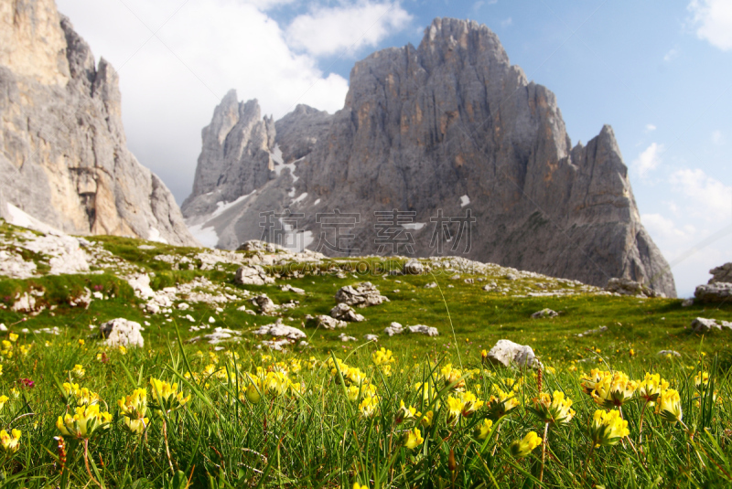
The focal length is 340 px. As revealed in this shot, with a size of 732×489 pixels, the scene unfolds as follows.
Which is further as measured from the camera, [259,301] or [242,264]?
[242,264]

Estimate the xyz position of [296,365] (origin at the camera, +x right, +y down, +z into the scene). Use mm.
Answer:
(-715, 1234, 3508)

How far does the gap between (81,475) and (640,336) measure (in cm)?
2605

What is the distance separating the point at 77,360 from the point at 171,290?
27064mm

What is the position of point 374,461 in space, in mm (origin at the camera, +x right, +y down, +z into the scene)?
(37, 911, 1442)

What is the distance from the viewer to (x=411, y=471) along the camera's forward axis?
148 centimetres

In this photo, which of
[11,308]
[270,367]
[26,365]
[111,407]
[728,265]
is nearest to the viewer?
[111,407]

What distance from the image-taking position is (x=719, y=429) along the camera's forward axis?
1.85 metres

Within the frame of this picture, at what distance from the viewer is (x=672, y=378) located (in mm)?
3281

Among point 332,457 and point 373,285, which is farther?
point 373,285

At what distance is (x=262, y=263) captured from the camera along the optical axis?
179ft

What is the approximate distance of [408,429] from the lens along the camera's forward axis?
1711mm

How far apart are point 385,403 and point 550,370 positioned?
241cm

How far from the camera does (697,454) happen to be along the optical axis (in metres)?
1.37

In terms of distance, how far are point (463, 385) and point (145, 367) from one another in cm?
412

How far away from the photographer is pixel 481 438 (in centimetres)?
143

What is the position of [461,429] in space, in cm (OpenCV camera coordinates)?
(44, 85, 158)

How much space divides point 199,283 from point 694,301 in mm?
45054

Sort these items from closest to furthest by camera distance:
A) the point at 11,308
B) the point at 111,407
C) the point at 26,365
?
1. the point at 111,407
2. the point at 26,365
3. the point at 11,308

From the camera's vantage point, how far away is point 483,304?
39250 mm

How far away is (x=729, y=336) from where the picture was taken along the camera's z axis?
57.8ft

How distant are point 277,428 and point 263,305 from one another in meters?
31.4

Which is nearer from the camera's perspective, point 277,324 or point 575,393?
point 575,393
